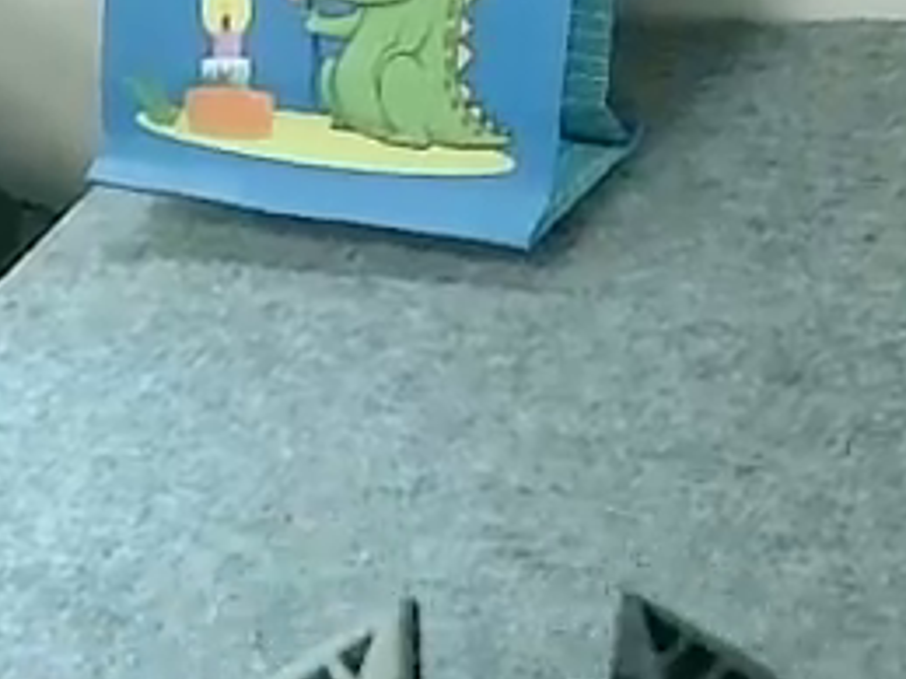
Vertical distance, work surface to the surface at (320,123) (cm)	3.6
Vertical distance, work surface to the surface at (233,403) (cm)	0.0
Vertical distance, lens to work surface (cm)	28.2
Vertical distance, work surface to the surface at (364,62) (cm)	5.2
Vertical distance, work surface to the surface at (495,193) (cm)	2.1
